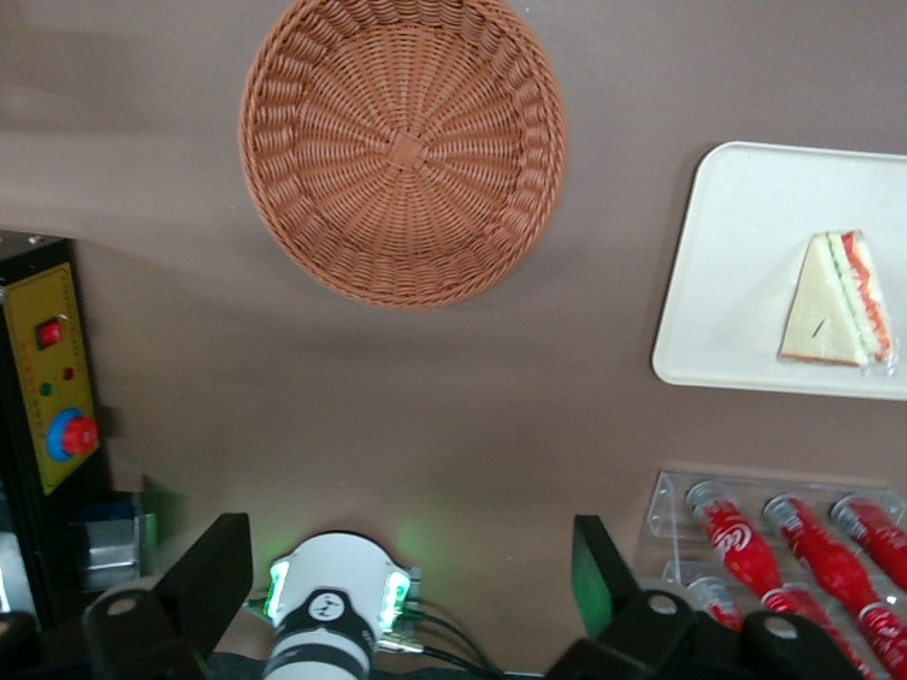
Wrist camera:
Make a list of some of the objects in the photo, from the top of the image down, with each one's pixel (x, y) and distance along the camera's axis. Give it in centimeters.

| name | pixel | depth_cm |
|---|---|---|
| round wicker basket | [404, 153] | 53.4 |
| white rectangular tray | [753, 210] | 56.4 |
| sandwich | [838, 315] | 54.3 |
| black yellow control box | [53, 465] | 57.9 |
| red soda bottle | [860, 519] | 67.1 |
| red soda bottle | [744, 553] | 59.1 |
| red soda bottle | [838, 571] | 59.5 |
| red soda bottle | [791, 598] | 56.1 |

